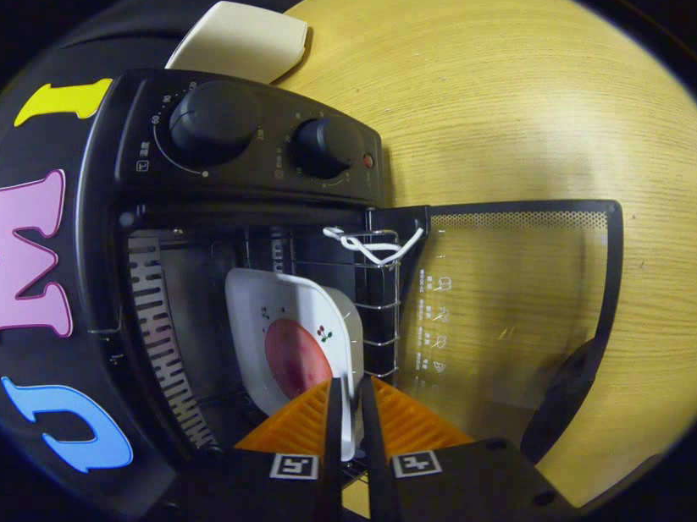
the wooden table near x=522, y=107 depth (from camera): 10.1 cm
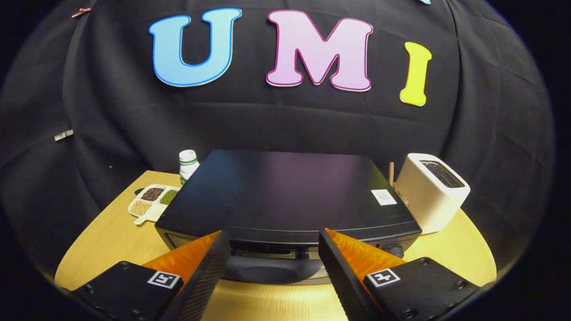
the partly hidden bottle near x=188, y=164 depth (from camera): 46.2 cm
